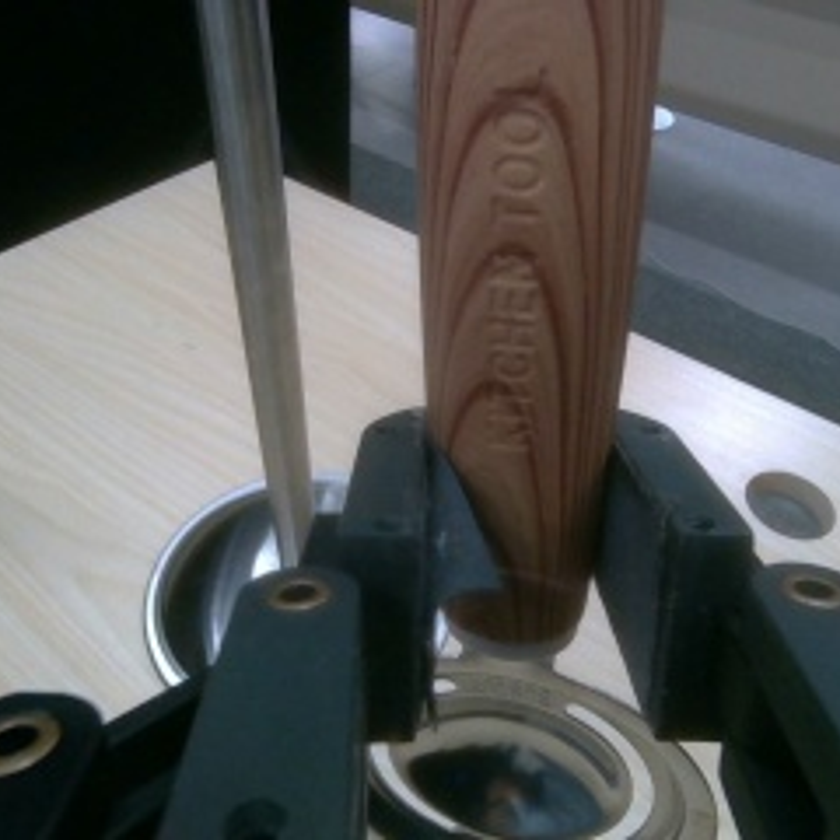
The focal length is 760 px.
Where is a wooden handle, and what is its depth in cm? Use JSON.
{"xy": [537, 64], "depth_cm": 7.2}
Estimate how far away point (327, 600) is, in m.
0.069
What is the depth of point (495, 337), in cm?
8.4
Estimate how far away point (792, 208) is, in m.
1.679
